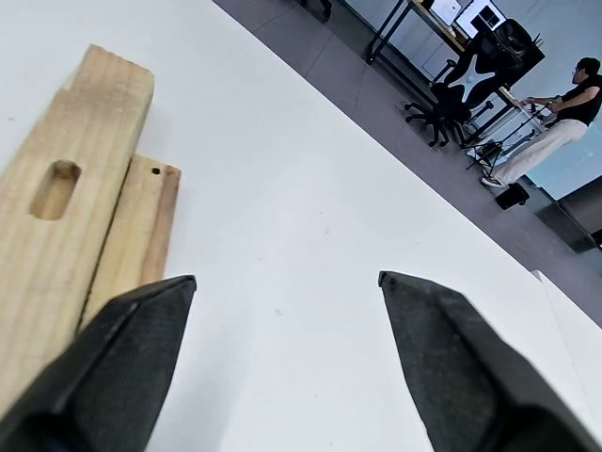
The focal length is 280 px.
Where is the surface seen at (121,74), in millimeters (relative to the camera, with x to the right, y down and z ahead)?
(-97, -99, 160)

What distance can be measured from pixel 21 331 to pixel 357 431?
148 mm

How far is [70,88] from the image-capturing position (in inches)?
5.57

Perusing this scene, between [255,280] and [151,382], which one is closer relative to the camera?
[151,382]

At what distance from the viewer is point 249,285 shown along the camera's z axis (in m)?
0.158

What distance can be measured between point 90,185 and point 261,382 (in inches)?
4.62

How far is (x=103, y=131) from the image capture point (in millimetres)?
140

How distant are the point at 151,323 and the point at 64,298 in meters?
0.055

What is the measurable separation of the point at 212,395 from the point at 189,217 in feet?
0.300

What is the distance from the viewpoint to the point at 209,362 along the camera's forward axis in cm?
12.9

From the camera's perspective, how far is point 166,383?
0.262ft

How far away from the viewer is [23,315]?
9.4 centimetres

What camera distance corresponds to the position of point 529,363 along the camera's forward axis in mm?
55

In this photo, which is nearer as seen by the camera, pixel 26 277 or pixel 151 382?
pixel 151 382

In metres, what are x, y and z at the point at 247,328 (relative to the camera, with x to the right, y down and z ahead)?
(-0.025, 0.039, 0.146)

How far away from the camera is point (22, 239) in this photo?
10.3 centimetres

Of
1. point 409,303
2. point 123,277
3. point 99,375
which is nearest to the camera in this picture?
point 99,375
